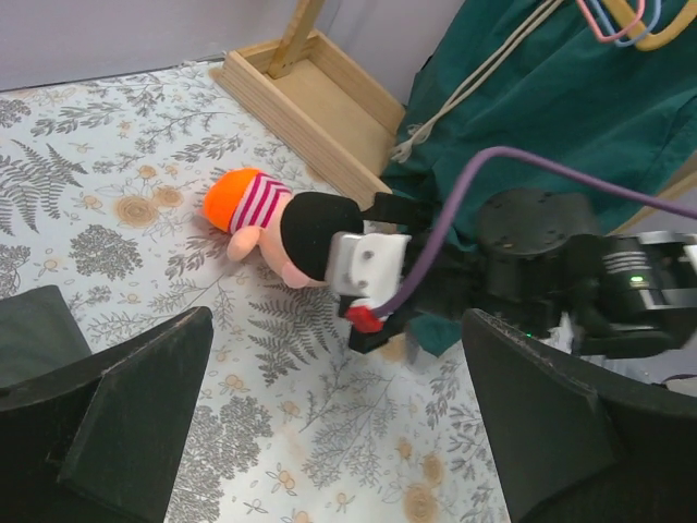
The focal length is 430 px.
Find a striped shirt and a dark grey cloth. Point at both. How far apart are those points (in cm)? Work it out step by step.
Striped shirt: pixel (255, 209), depth ≈ 42.8 cm
Dark grey cloth: pixel (41, 340), depth ≈ 32.8 cm
Difference across the image ≈ 18.6 cm
Depth difference = 42.8 − 32.8 = 10.0 cm
Distance = √(difference across the image² + depth difference²) = √(18.6² + 10.0²) = 21.1 cm
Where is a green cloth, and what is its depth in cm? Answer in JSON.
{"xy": [606, 109], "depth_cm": 40.1}
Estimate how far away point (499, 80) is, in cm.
51.6
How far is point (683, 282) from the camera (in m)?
0.274
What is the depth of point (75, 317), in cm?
35.6
